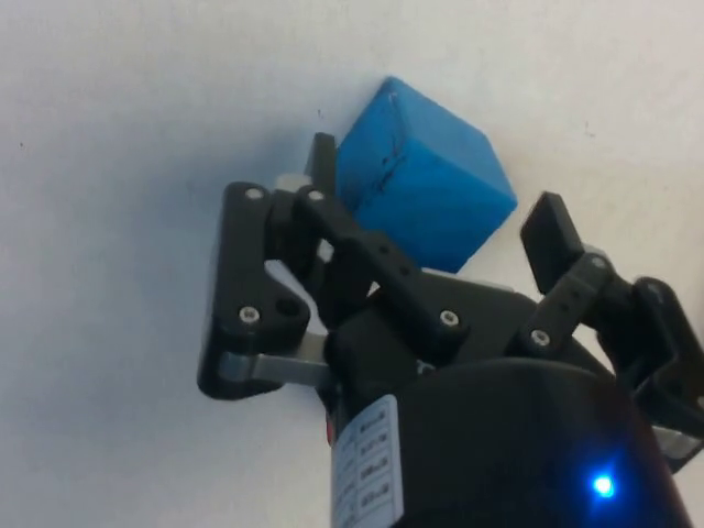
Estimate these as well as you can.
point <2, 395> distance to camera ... 34.4cm
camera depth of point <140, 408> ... 35.9cm
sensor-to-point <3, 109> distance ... 24.7cm
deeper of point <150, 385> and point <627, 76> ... point <150, 385>
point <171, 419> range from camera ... 36.7cm
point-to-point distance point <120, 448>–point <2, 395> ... 6.9cm
